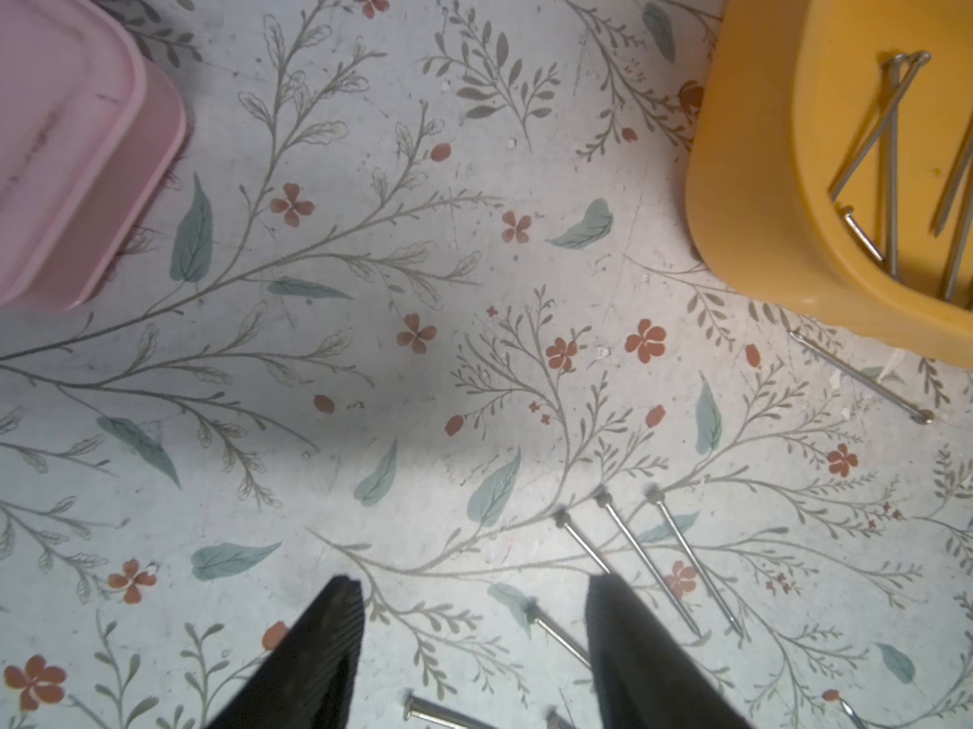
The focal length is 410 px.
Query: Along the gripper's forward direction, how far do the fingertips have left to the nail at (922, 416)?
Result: approximately 8.7 centimetres
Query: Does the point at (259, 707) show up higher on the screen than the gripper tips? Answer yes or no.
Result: no
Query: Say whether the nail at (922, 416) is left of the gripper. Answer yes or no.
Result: no
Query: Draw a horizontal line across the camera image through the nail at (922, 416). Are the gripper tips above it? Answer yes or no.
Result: no
